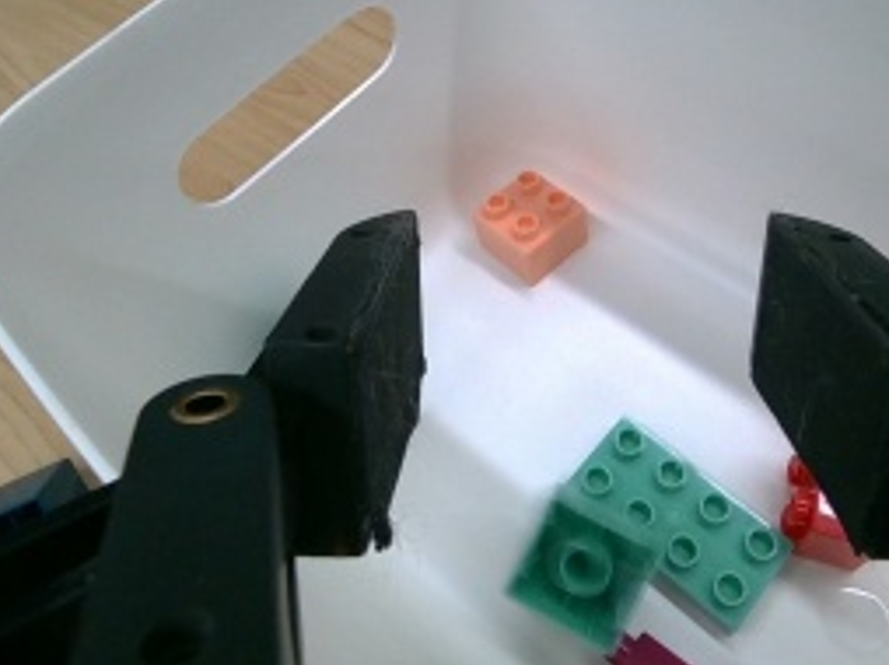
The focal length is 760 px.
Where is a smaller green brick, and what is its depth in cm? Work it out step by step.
Position in the image: (586, 568)
Endpoints: (558, 620), (607, 531)
Size in pixels = sqrt((607 - 558)^2 + (620 - 531)^2) = 102 px
Physical size ≈ 2.9 cm
Depth = focal length * physical size / size in pixels = 760 * 2.9 / 102 = 21.6 cm
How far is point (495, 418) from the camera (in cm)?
26.8
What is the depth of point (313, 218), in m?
0.252
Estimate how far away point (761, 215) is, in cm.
25.3
